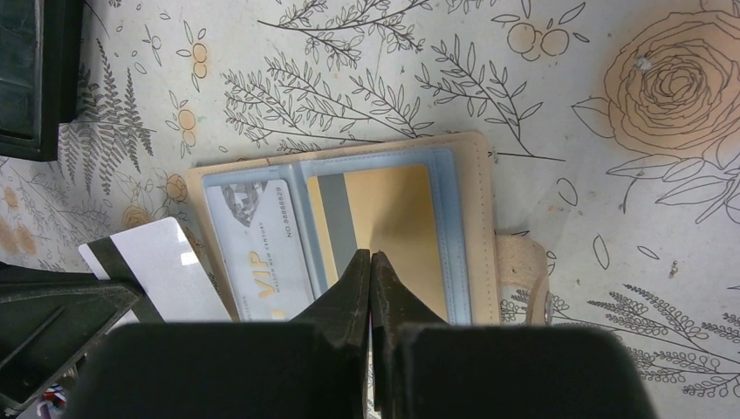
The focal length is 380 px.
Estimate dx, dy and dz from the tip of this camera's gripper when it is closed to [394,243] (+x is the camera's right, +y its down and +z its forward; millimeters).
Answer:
(10, -6, 7)

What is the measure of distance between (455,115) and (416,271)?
0.064m

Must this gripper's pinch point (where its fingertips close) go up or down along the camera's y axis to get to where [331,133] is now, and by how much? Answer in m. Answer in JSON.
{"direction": "up", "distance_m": 0.053}

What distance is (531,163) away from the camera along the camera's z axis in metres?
0.134

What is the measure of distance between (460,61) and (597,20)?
0.043 meters

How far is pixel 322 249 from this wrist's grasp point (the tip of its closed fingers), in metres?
0.033

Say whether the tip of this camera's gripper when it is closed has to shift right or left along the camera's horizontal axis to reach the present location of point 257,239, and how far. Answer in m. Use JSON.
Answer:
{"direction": "left", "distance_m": 0.058}

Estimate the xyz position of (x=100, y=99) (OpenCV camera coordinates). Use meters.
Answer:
(-0.168, -0.070, 0.229)

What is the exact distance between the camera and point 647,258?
127mm

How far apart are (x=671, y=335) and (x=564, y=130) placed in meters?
0.081

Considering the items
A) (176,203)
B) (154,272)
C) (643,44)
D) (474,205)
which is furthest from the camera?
(176,203)

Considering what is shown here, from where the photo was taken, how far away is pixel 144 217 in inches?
9.67

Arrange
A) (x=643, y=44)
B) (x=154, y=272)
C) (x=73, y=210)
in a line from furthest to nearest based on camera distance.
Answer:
(x=73, y=210), (x=154, y=272), (x=643, y=44)

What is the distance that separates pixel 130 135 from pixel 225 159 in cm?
7.8

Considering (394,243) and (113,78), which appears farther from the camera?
(113,78)

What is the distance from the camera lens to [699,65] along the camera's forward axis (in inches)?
4.22

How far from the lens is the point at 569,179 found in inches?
5.13

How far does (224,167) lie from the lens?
19.6cm

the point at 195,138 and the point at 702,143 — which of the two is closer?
the point at 702,143

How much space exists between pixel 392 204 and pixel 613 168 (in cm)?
7.8

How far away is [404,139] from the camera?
0.500ft

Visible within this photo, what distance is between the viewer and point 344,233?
0.165 metres

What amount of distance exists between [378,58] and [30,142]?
8.15 inches

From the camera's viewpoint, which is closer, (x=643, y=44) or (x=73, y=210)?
(x=643, y=44)

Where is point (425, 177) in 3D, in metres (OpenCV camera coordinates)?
(0.020, -0.014, 0.144)

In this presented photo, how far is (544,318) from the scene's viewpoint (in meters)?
0.148

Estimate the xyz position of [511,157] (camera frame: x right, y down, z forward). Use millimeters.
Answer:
(50, -20, 136)
